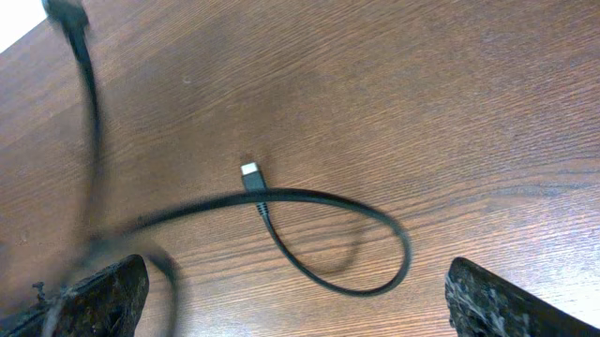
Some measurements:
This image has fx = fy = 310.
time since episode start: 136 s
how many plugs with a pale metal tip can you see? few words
just one
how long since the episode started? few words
136 s
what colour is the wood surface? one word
Brown
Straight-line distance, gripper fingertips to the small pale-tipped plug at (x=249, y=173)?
224 millimetres
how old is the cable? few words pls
can't tell from the photo
